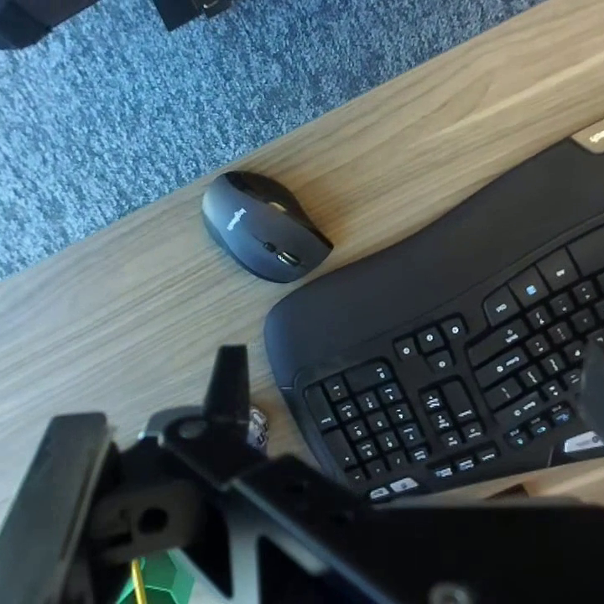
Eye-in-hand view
* **the mouse est. width:** 67 mm
* **the mouse long side:** 101 mm
